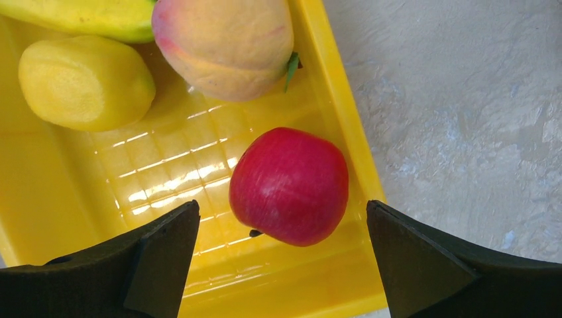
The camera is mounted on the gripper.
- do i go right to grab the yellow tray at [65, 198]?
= no
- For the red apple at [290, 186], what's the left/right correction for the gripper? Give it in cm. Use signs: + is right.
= 0.4
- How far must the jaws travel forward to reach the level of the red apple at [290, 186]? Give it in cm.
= 1.4
